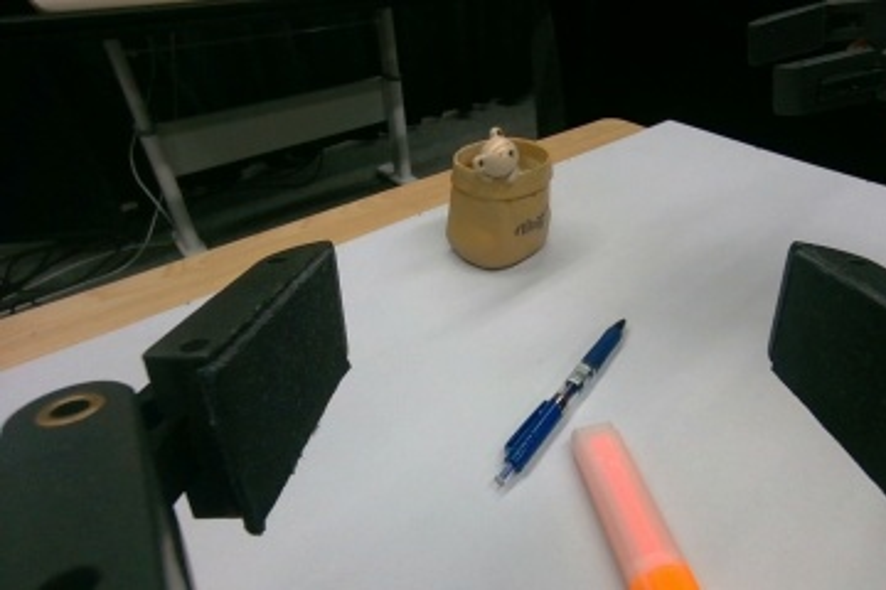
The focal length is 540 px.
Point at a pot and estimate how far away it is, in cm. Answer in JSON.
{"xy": [500, 202], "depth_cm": 38.9}
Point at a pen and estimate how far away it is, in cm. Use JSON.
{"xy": [559, 401], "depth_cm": 30.2}
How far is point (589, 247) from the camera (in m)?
0.452
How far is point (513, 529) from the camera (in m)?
0.250
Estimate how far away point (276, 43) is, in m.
1.858
